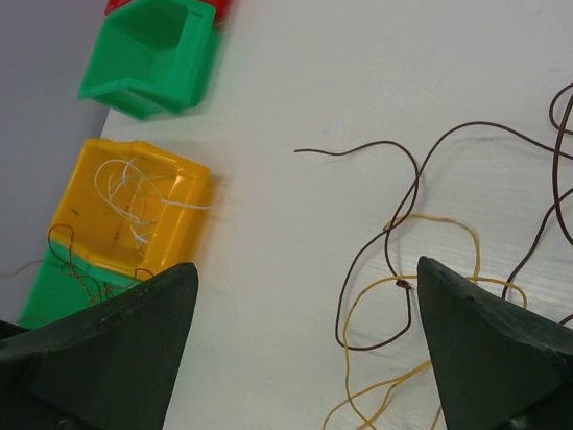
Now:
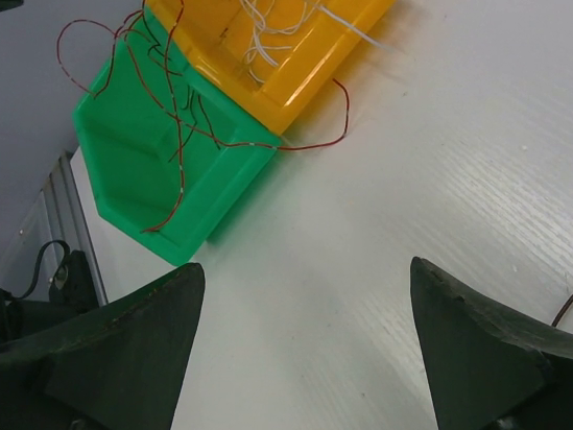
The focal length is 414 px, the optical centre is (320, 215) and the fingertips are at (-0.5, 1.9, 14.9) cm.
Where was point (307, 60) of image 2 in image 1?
[166, 232]
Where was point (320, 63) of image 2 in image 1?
[174, 231]
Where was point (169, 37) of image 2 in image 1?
[70, 252]
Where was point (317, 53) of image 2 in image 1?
[170, 226]
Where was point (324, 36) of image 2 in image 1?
[170, 215]
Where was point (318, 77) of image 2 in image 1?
[177, 240]
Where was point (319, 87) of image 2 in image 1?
[180, 245]
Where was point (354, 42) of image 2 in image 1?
[191, 211]
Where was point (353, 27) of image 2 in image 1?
[186, 204]
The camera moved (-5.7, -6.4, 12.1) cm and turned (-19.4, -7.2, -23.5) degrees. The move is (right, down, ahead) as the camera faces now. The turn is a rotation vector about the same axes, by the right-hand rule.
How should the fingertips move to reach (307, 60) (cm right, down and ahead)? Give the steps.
In image 1: (166, 232)
Lens distortion: small
With the camera's turn undone = (166, 232) rotated by (19.4, 7.2, 23.5) degrees = (249, 38)
Parallax in x = 249 - 307 = -58 px
Pixels from centre = 249 - 320 = -71 px
Depth = (focal length · move right - pixels from centre · move ahead) / parallax = (414 · (-5.7) - (-71) · 12.1) / (-58) = (-2359.8 - (-859.1)) / (-58) = -1500.7 / (-58) = 25.9 cm
Right of the camera = (x - centre x) · depth / focal length = (307 - 320) · 25.9 / 414 = -0.8 cm
Down from the camera = (y - centre y) · depth / focal length = (60 - 215) · 25.9 / 414 = -9.7 cm
Offset = (right, down, depth) - fingertips = (-0.8, -9.7, 25.9) - (-0.5, 1.9, 14.9) = (-0.3, -11.6, 11.0) cm
Would closing now pinch that exact spot? no
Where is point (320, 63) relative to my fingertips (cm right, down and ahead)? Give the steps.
In image 1: (174, 231)
Lens distortion: small
With the camera's turn undone = (174, 231) rotated by (19.4, 7.2, 23.5) degrees = (257, 40)
Parallax in x = 257 - 320 = -63 px
Pixels from centre = 257 - 320 = -63 px
Depth = (focal length · move right - pixels from centre · move ahead) / parallax = (414 · (-5.7) - (-63) · 12.1) / (-63) = (-2359.8 - (-762.3)) / (-63) = -1597.5 / (-63) = 25.4 cm
Right of the camera = (x - centre x) · depth / focal length = (320 - 320) · 25.4 / 414 = 0.0 cm
Down from the camera = (y - centre y) · depth / focal length = (63 - 215) · 25.4 / 414 = -9.3 cm
Offset = (right, down, depth) - fingertips = (0.0, -9.3, 25.4) - (-0.5, 1.9, 14.9) = (0.5, -11.2, 10.5) cm
Would closing now pinch that exact spot? no
